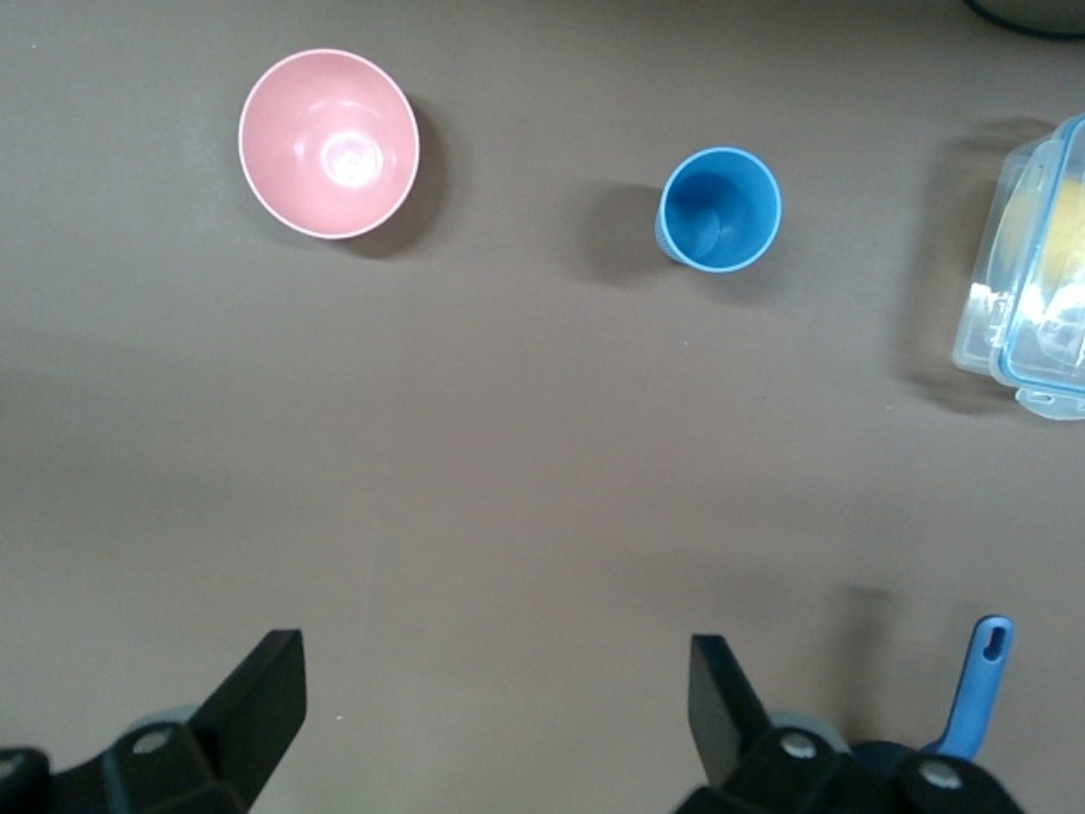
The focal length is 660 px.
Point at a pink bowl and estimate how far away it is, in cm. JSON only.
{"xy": [329, 128], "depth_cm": 52.4}
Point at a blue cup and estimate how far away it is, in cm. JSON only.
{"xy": [721, 207], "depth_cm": 52.6}
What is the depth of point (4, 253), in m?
0.550
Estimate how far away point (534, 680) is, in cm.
61.2
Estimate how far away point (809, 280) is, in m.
0.556
